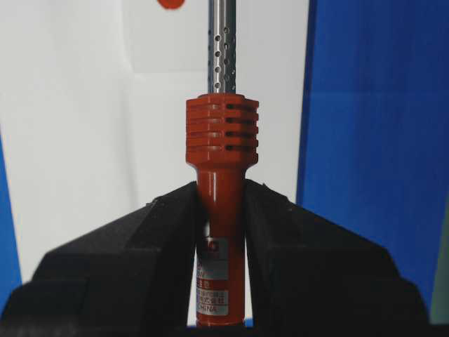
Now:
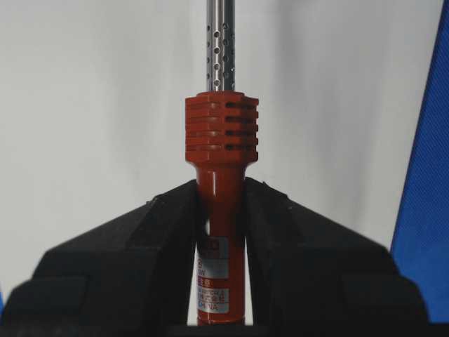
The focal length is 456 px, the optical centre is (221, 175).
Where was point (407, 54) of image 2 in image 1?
[293, 109]
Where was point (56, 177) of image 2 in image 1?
[67, 190]
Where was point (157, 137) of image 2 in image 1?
[135, 163]
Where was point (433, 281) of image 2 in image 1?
hidden
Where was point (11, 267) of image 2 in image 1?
[32, 256]
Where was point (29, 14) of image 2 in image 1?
[57, 86]
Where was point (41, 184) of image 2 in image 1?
[57, 195]
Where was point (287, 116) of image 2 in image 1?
hidden
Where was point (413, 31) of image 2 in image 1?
[295, 96]
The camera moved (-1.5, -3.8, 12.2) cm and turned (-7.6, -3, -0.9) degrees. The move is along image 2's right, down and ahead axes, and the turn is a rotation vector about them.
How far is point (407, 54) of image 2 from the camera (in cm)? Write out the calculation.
In image 1: (293, 109)
Lens distortion: small
Without the rotation = (293, 109) rotated by (7.6, 3, 0.9) degrees = (322, 46)
Shift in x = 322 - 407 = -85 px
Pixels from centre = 322 - 221 = 101 px
Depth = (focal length * move right - pixels from centre * move ahead) / shift = (456 * (-1.5) - 101 * 12.2) / (-85) = (-684 - 1232.2) / (-85) = -1916.2 / (-85) = 22.5 cm
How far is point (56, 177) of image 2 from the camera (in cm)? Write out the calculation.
In image 1: (67, 190)
Lens distortion: small
Without the rotation = (67, 190) rotated by (7.6, 3, 0.9) degrees = (93, 127)
Shift in y = 127 - 177 = -50 px
Pixels from centre = 127 - 175 = -48 px
Depth = (focal length * move down - pixels from centre * move ahead) / shift = (456 * (-3.8) - (-48) * 12.2) / (-50) = (-1732.8 - (-585.6)) / (-50) = -1147.2 / (-50) = 22.9 cm
